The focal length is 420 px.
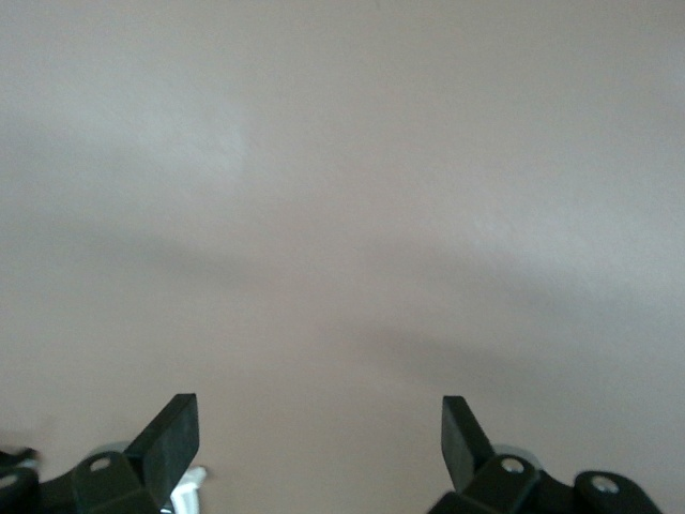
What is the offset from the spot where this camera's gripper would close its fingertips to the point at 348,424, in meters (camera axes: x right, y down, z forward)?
(0.013, 0.095, 0.235)

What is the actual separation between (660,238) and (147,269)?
470mm

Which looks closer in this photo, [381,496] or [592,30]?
[592,30]

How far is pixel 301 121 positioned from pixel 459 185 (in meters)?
0.150

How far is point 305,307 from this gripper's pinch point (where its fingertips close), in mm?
221

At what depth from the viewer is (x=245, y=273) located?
378 mm

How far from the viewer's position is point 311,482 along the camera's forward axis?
40.8 cm

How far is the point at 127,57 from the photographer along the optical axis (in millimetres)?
351

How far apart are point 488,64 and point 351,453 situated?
1.241ft

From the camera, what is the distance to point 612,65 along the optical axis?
1.160ft

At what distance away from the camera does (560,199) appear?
0.370 m

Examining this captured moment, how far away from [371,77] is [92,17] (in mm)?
240

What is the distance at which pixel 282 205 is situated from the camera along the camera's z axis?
369 millimetres

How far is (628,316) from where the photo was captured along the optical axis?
1.266 feet

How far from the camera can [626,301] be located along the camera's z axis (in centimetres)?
38.4

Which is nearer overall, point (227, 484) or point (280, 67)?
point (280, 67)

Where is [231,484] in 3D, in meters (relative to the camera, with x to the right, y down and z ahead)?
(-0.113, 0.221, 0.408)

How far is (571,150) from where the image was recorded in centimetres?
36.4

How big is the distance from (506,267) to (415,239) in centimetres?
8.8

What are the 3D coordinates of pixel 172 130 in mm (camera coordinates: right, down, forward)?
(-151, -114, 359)

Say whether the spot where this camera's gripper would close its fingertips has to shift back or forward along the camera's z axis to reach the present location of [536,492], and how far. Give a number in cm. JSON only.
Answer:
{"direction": "back", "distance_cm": 6.7}

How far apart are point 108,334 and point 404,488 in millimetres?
322

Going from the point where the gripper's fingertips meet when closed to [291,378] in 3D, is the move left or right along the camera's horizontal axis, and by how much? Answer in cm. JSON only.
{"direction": "left", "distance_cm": 4.1}

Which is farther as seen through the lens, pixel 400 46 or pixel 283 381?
pixel 283 381

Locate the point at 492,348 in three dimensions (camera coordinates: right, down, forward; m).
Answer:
(0.138, 0.082, 0.389)
